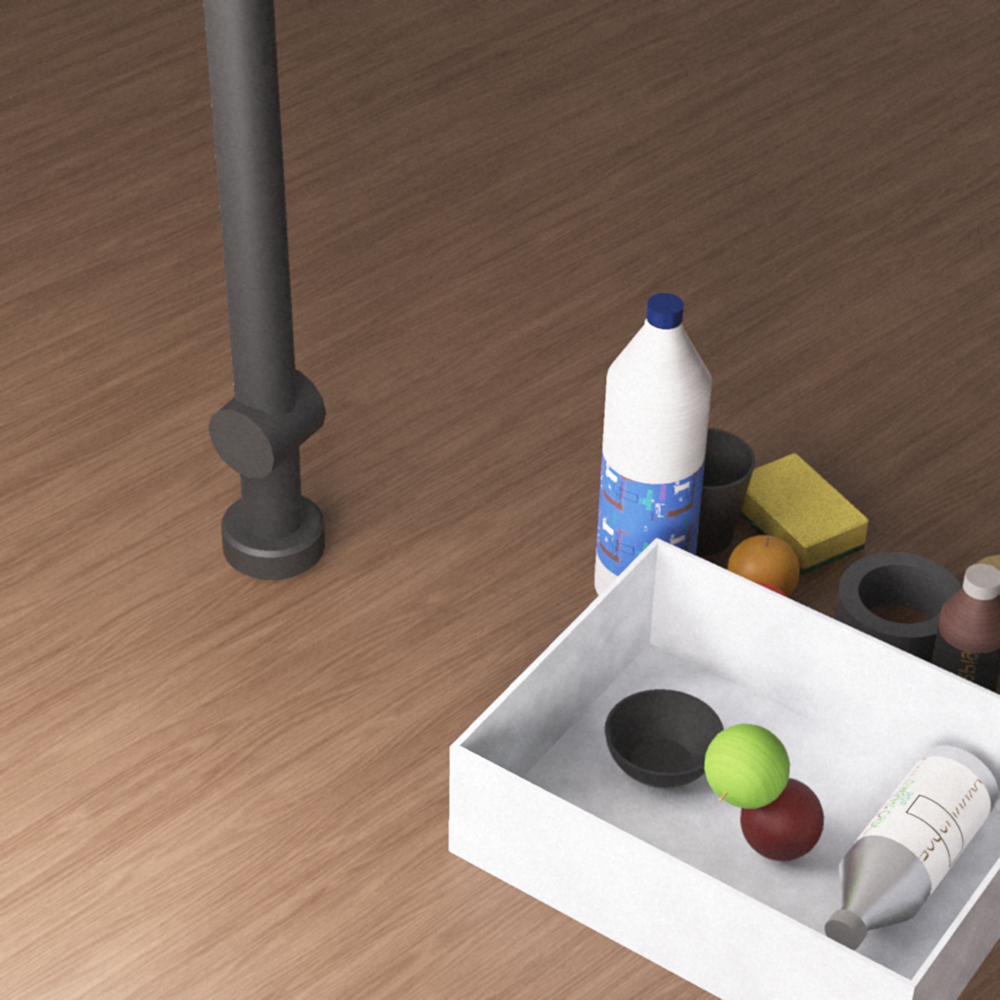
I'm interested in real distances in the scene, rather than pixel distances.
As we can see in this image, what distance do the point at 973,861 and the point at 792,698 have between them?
21.3cm

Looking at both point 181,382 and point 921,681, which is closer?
point 921,681

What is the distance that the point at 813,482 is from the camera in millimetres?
2301

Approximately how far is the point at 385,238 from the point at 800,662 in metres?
0.795

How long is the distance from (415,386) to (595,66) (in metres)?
0.647

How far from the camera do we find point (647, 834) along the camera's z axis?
6.598 ft

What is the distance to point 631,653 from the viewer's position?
215.3 cm

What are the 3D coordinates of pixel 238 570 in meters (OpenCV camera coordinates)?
(-0.235, 0.063, 2.238)

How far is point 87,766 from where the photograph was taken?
205.9 centimetres

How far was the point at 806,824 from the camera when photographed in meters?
1.953

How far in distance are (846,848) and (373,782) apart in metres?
0.389

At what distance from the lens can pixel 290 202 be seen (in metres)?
2.697

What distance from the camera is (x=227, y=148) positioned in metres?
1.968

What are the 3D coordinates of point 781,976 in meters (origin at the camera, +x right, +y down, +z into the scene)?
(0.207, 0.350, 1.833)

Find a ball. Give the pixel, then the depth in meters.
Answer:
[785, 823], 1.949 meters

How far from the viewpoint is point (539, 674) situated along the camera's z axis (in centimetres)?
200.0

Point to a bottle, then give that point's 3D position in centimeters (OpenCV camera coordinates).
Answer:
(972,629), at (38.8, 10.6, 204.5)

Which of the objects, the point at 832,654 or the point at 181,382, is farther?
the point at 181,382
